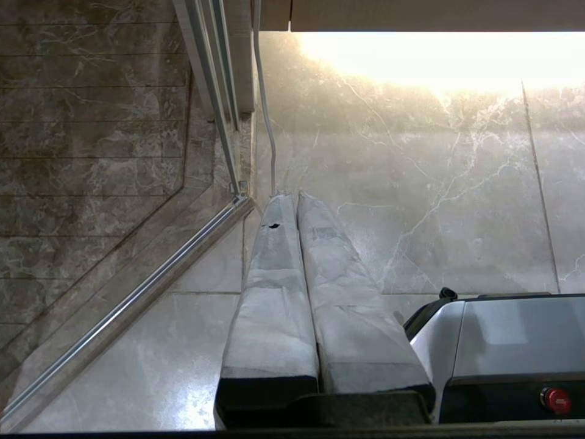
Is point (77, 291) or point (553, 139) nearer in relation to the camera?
point (77, 291)

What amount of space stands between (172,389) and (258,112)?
537 millimetres

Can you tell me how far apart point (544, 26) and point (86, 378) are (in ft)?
2.97

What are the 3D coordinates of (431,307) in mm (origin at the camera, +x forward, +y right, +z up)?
(482, 163, -104)

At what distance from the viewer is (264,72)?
2.652 ft

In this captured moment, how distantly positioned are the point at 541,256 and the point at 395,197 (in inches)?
11.05

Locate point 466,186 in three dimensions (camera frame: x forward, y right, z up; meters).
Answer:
(0.787, 0.329, 0.064)

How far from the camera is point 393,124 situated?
0.81 metres

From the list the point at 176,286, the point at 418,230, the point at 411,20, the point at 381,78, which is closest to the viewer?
the point at 411,20

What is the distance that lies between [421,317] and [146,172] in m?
0.53

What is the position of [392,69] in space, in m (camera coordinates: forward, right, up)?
(0.847, 0.205, 0.313)

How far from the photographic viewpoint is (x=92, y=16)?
2.640ft

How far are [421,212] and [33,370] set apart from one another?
726 millimetres

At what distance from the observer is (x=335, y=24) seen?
22.72 inches

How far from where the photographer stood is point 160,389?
62.8 cm

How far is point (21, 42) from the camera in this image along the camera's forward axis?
78.1 cm

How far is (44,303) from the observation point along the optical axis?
632mm

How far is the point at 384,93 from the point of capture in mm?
830

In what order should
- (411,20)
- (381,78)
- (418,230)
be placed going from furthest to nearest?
(381,78), (418,230), (411,20)

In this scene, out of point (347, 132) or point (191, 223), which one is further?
point (347, 132)

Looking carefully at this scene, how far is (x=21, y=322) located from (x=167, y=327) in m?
0.24

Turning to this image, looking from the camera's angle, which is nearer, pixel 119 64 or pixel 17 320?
pixel 17 320

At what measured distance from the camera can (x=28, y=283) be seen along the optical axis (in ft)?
2.10
